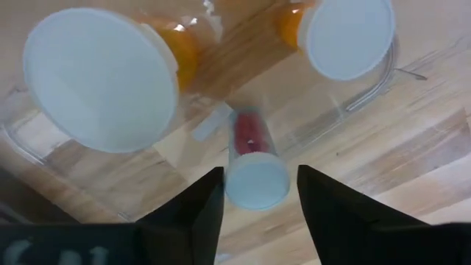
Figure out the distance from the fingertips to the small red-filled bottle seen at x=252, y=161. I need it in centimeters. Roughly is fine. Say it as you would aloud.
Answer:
two centimetres
